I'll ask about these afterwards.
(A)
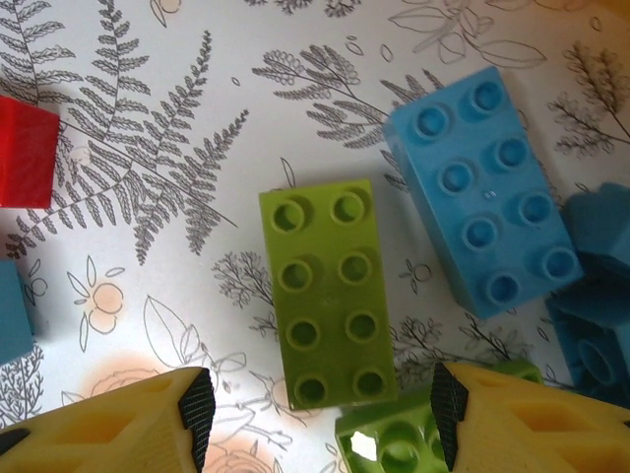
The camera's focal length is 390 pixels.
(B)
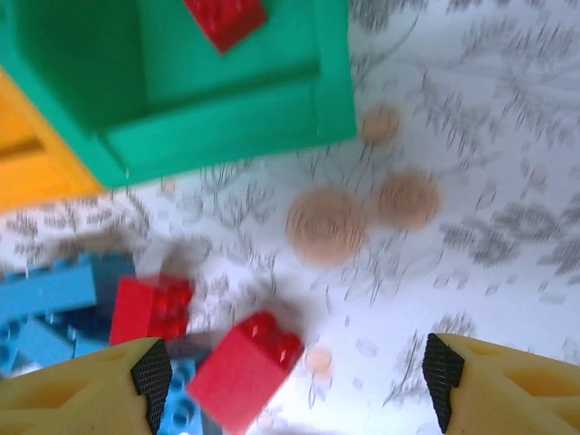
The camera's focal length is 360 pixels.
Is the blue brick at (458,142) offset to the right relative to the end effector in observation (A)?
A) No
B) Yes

B

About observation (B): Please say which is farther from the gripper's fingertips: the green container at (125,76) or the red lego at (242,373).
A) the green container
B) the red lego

A

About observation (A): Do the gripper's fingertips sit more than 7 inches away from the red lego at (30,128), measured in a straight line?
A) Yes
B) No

B

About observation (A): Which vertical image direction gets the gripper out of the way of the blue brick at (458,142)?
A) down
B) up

A

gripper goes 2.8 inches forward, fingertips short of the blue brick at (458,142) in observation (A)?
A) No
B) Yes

A

